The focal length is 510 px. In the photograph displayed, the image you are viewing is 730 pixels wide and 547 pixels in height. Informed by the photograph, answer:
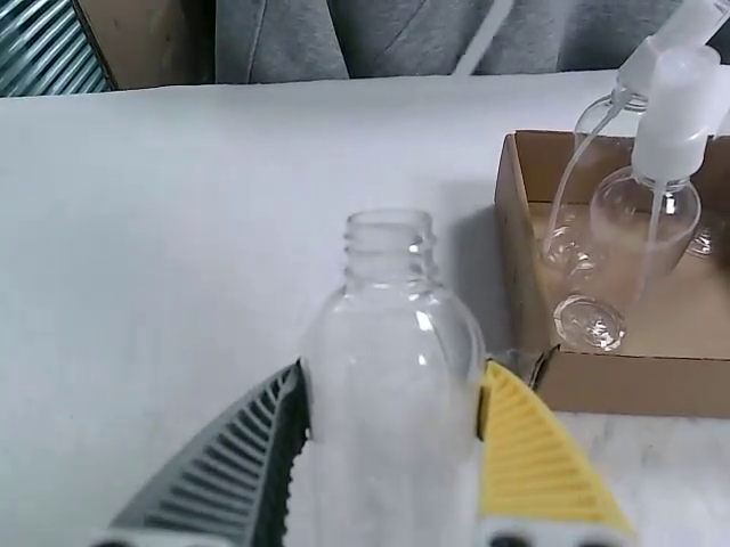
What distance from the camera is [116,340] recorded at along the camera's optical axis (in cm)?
27.2

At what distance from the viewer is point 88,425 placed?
24.1 centimetres

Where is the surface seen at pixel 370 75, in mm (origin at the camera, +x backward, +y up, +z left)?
(-453, 175, -4)

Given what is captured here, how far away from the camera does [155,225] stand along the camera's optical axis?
33.1 cm

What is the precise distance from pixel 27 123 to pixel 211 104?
0.144 metres

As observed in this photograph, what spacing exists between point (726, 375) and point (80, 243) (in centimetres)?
34.8

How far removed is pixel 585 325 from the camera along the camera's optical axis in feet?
0.883

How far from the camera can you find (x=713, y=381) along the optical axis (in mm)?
212

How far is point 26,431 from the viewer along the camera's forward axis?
0.240 m

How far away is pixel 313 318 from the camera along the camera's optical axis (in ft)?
0.912

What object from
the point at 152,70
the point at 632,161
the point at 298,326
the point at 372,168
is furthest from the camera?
the point at 152,70

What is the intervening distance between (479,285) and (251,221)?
149mm

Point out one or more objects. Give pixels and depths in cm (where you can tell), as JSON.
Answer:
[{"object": "open-necked bottle", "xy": [390, 343]}, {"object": "cardboard box", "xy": [519, 239], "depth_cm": 26.2}]

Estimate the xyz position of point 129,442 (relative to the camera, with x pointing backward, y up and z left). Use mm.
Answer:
(-235, -76, 108)

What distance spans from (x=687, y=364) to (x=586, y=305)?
75 millimetres

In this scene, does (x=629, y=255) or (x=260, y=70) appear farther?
(x=260, y=70)

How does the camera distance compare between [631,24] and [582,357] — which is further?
[631,24]

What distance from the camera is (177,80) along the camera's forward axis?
108.0 centimetres
